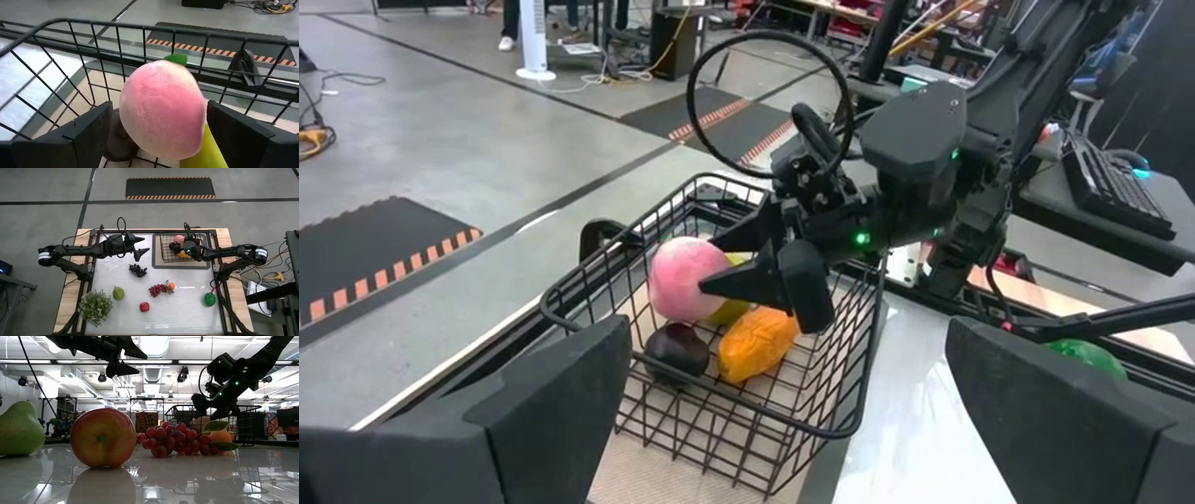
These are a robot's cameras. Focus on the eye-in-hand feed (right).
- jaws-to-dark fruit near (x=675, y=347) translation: left: 3 in, down: 6 in, forward: 9 in
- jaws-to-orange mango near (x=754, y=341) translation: left: 0 in, down: 6 in, forward: 11 in
